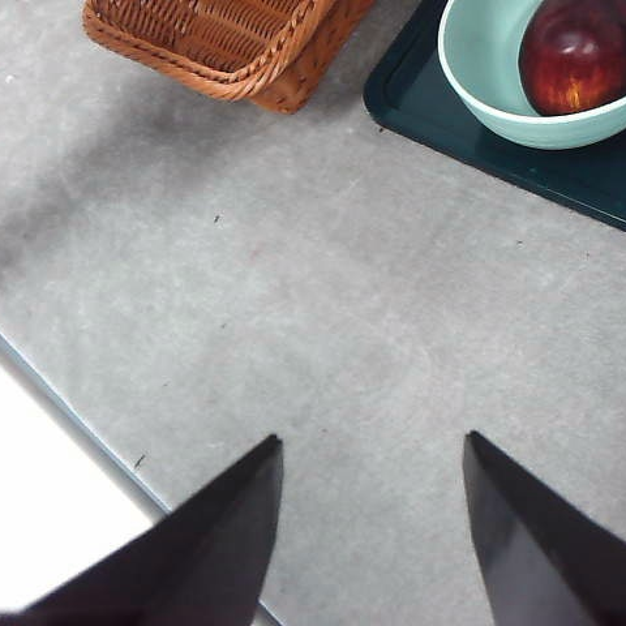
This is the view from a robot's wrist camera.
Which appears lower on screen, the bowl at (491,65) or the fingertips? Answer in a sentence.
In the picture, the fingertips appear lower than the bowl at (491,65).
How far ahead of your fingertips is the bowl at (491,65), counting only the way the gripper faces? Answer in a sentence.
The fingertips would draw level with the bowl at (491,65) after a forward move of 24.8 centimetres.
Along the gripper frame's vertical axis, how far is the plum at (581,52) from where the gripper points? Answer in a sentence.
The gripper's vertical error to the plum at (581,52), expressed in its own frame, is 8.5 centimetres up.
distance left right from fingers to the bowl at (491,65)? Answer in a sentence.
With respect to the gripper tips, the lateral displacement of the bowl at (491,65) is 6.6 centimetres to the right.
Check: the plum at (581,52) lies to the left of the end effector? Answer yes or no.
No
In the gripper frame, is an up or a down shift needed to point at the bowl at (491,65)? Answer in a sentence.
For pointing at the bowl at (491,65), the required vertical shift in the gripper's frame is up.
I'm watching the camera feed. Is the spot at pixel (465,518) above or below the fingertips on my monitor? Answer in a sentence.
The spot at pixel (465,518) appears below the fingertips in the photo.
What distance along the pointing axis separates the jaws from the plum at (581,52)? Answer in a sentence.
In the pointing direction, the distance still to close between the jaws and the plum at (581,52) is 19.2 centimetres.
